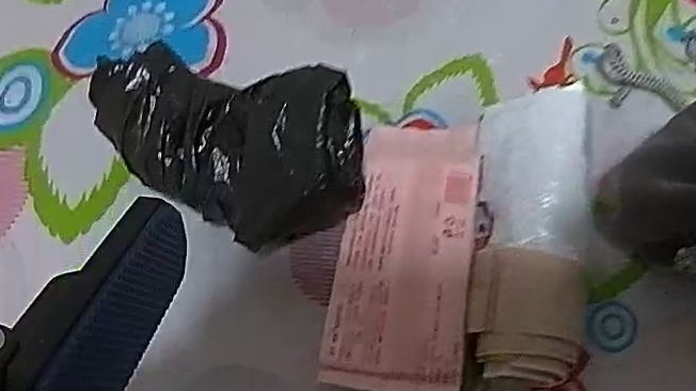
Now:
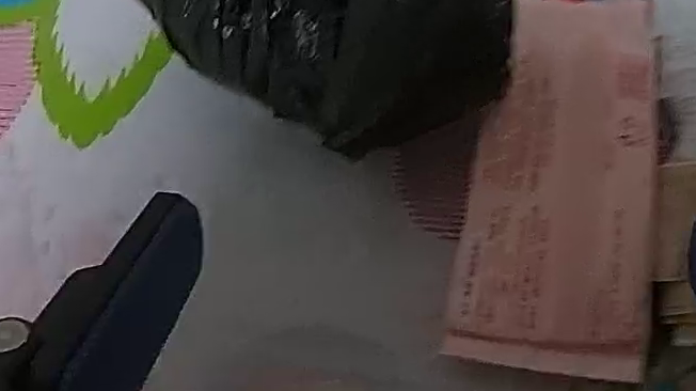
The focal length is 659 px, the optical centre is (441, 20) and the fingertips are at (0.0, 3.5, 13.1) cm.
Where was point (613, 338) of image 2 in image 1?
[435, 371]
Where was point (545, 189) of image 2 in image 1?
[388, 269]
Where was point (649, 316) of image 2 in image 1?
[463, 356]
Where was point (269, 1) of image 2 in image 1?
[196, 139]
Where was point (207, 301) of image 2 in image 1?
[159, 352]
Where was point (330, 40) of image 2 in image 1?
[236, 169]
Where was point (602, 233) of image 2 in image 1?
[428, 299]
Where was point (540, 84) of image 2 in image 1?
[389, 195]
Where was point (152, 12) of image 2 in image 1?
[114, 144]
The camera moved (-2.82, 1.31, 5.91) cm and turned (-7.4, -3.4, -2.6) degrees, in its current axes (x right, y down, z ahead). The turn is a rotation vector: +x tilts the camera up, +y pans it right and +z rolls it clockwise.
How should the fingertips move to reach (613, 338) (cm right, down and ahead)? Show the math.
Match in image 1: (435, 371)
Lens distortion: too large to triangulate
Depth by eye ≈ 11.2 cm
Right of the camera ≈ 3.3 cm
Down from the camera ≈ 6.0 cm
From the fingertips = (right, down, depth) − fingertips = (3.3, 6.0, 11.2) − (0.0, 3.5, 13.1) = (3.3, 2.5, -1.9) cm
Between the fingers? no
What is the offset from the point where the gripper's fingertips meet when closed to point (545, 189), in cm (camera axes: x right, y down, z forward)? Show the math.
Match in image 1: (388, 269)
Lens distortion: small
Without the rotation = (388, 269) rotated by (7.4, 3.4, 2.6) degrees = (420, 173)
Disparity in x = 420 − 545 = -125 px
Pixels from centre = 420 − 441 = -21 px
Depth = (focal length × move right − pixels from centre × move ahead) ÷ disparity = (659 × (-2.82) − (-21) × 5.91) ÷ (-125) = (-1858.38 − (-124.11)) ÷ (-125) = -1734.27 ÷ (-125) = 13.9 cm
Right of the camera ≈ 2.3 cm
Down from the camera ≈ 3.7 cm
From the fingertips = (right, down, depth) − fingertips = (2.3, 3.7, 13.9) − (0.0, 3.5, 13.1) = (2.3, 0.2, 0.8) cm
Between the fingers? maybe
